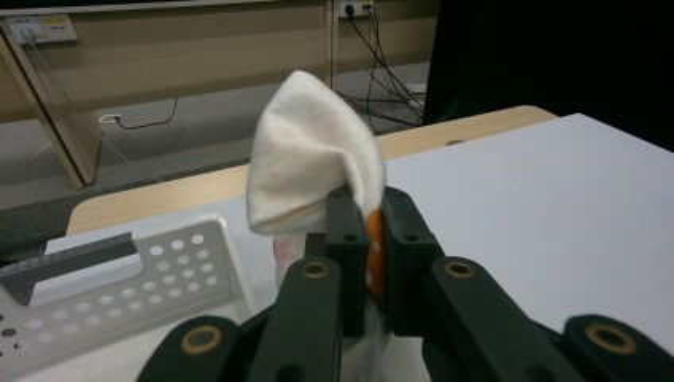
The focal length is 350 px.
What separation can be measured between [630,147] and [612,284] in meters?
0.329

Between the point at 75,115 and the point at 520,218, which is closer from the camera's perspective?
the point at 520,218

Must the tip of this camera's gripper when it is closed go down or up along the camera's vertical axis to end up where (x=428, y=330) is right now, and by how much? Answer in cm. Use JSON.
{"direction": "down", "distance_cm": 2.4}

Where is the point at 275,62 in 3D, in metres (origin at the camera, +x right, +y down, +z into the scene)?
(-0.320, -0.671, 1.796)

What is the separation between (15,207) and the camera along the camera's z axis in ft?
4.913

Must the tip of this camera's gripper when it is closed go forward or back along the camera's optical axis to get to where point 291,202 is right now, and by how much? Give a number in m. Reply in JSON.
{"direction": "forward", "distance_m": 0.019}

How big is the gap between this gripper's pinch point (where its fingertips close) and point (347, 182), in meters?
0.017

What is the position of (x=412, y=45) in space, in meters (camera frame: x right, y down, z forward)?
(0.411, -0.797, 1.876)

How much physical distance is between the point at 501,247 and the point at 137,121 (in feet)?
7.717

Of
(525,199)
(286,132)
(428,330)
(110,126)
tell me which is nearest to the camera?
(428,330)

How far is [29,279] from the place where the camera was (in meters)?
0.225

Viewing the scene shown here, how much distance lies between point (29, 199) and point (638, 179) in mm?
2101

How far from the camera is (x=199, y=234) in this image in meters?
0.263

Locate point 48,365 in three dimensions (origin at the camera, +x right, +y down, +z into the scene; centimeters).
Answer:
(-21.4, 12.8, 25.4)

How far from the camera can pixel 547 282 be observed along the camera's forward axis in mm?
332

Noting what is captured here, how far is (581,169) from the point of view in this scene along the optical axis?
0.492 m

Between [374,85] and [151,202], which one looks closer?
[151,202]

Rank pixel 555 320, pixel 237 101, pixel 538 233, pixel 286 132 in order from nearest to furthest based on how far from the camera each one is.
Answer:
pixel 286 132, pixel 555 320, pixel 538 233, pixel 237 101

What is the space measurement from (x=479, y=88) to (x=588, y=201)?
1.143 metres

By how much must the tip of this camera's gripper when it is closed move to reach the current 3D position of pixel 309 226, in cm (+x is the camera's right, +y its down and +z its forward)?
(-2.1, 0.6, 2.3)

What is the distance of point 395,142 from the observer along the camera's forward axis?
0.599m

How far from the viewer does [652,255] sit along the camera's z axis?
0.361 metres

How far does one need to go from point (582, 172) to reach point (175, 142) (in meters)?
1.958

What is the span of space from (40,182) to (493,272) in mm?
2053

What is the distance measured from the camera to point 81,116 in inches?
64.32

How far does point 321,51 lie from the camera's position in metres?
1.811
